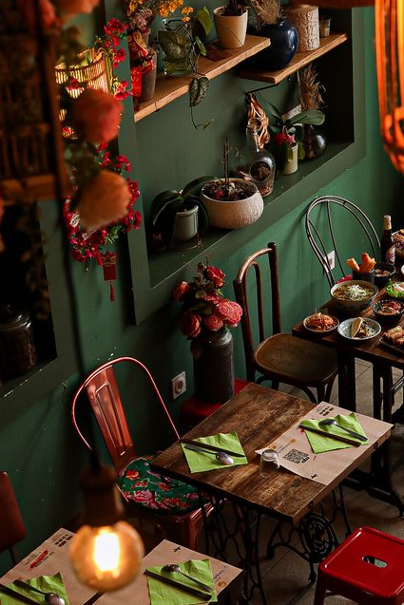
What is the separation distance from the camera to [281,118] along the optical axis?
7114mm

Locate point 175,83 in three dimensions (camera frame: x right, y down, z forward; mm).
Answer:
(-127, -1050, 5914)

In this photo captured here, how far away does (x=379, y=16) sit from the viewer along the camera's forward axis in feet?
7.70

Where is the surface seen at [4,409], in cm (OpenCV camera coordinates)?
(-83, 45, 528)

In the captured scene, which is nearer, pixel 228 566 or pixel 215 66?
pixel 228 566

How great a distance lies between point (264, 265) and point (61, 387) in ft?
5.85

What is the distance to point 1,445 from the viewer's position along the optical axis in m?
5.38

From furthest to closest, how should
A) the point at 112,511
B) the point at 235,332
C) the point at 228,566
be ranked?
the point at 235,332, the point at 228,566, the point at 112,511

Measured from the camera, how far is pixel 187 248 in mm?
6290

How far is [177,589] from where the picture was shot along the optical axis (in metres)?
4.52

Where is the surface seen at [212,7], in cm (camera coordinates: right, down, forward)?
(5, -154, 642)

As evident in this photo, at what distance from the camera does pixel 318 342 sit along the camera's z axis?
20.2 ft

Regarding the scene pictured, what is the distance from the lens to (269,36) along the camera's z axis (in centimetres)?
649

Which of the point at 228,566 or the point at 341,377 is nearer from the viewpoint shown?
the point at 228,566

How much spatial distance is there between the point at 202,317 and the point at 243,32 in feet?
4.85

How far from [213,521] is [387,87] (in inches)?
161

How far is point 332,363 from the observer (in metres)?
6.37

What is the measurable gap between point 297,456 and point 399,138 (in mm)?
3059

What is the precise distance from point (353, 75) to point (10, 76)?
4999 mm

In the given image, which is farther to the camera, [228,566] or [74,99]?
[228,566]

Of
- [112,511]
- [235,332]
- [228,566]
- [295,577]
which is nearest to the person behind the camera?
[112,511]

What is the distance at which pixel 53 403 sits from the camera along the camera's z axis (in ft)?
18.4

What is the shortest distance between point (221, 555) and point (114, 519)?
3.49 meters
